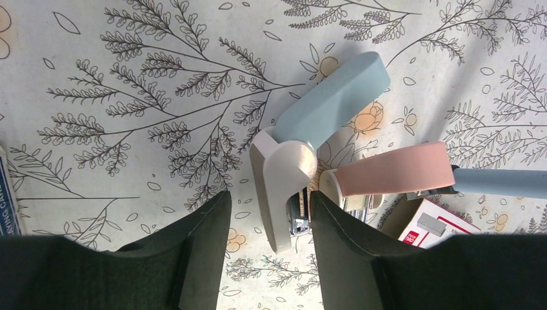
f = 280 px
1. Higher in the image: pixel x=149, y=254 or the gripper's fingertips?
the gripper's fingertips
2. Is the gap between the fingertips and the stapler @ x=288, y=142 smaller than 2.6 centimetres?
no
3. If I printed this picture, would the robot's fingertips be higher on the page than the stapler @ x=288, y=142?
no
